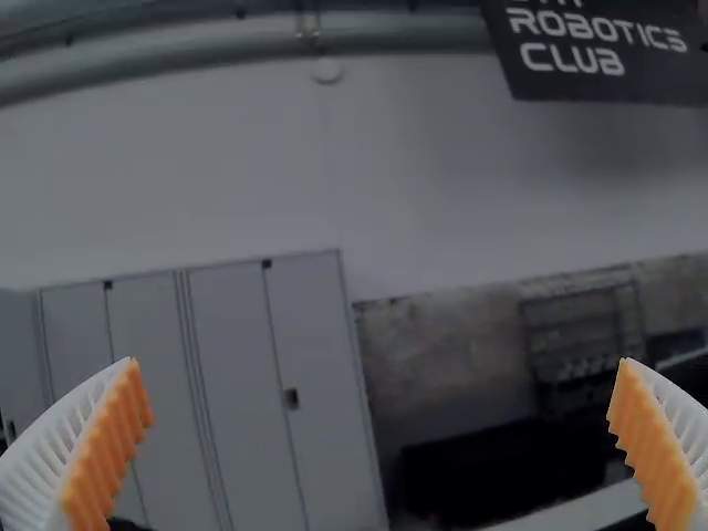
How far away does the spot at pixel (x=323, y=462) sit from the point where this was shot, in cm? Approximately 126 cm.
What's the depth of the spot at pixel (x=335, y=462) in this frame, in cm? Approximately 126 cm.
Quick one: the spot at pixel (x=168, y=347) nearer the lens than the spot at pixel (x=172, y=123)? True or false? True.
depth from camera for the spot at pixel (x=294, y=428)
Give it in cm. Approximately 125 cm.
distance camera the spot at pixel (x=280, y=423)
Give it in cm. Approximately 125 cm.
